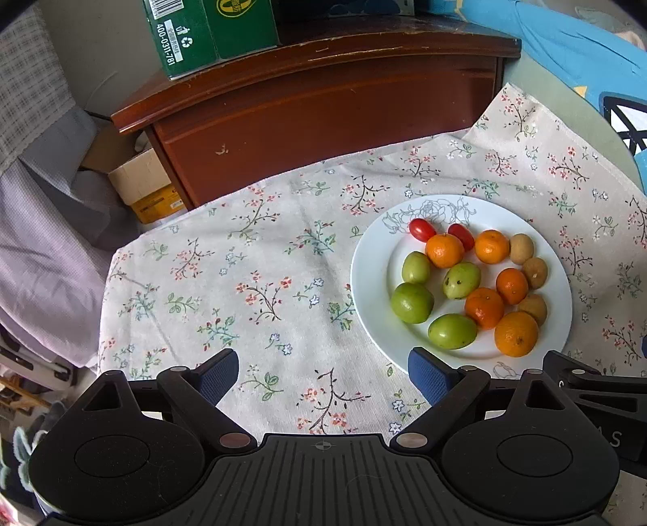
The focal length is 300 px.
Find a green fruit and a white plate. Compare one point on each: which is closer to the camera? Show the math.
Green fruit: pixel (412, 302), depth ≈ 21.3 cm
White plate: pixel (383, 249), depth ≈ 26.8 cm
Depths: 21.3 < 26.8
Closer: green fruit
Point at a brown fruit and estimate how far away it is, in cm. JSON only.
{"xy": [535, 269], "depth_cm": 21.3}
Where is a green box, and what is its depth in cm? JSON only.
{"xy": [234, 26], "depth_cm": 19.2}
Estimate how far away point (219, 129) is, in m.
0.283
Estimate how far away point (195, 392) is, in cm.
8.0
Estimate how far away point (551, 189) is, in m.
0.289
